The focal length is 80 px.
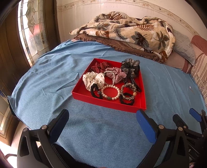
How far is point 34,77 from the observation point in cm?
31.9

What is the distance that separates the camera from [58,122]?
0.245ft

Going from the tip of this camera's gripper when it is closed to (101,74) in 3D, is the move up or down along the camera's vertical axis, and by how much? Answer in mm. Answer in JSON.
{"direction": "up", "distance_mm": 81}

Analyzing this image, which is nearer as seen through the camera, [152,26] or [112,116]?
[112,116]

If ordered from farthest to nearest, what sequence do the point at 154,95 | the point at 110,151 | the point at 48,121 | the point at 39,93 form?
the point at 154,95 > the point at 39,93 > the point at 48,121 > the point at 110,151

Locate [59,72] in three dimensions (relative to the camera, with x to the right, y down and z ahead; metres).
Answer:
(-0.215, -0.067, 0.348)

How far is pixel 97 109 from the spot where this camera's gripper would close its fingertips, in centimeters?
11.4

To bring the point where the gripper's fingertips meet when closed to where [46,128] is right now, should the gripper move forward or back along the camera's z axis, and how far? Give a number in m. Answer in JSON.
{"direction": "back", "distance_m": 0.071}

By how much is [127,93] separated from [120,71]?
0.345 ft

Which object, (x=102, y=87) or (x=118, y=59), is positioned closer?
(x=102, y=87)

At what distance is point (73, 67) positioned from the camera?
382 mm

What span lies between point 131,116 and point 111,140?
99mm

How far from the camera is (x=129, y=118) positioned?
0.723ft

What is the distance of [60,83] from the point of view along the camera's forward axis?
302mm

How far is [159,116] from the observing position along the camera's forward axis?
0.219 metres

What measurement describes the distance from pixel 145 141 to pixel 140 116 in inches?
5.98

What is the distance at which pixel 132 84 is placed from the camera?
0.866 ft

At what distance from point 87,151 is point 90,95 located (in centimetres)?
18.1

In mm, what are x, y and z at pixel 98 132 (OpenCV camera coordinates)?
(-12, 124, 186)

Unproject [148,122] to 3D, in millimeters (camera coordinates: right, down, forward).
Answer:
(53, 41, 73)

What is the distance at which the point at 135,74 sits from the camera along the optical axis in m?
0.331

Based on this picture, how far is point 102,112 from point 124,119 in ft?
0.229

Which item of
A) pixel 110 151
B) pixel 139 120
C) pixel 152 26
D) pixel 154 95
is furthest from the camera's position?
pixel 152 26

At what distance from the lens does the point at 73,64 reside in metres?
0.397

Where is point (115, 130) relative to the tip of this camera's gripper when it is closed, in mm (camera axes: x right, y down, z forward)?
(35, 85, 63)

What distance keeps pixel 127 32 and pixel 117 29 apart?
85 mm

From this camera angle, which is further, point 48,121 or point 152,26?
point 152,26
